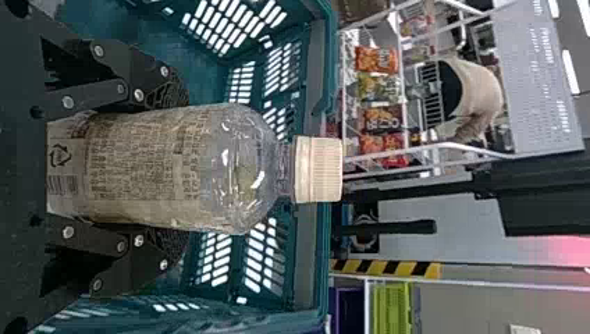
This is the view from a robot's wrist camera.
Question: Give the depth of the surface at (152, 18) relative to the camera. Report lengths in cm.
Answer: Approx. 47.6 centimeters.

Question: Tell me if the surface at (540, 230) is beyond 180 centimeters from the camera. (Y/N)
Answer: N.

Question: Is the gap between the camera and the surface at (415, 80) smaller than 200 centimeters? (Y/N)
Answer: Y.

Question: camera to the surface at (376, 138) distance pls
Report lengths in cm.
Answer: Approx. 146.7 centimeters.

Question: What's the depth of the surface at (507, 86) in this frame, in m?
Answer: Approx. 1.251 meters.

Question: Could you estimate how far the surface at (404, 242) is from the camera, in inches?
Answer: Approx. 80.0 inches.

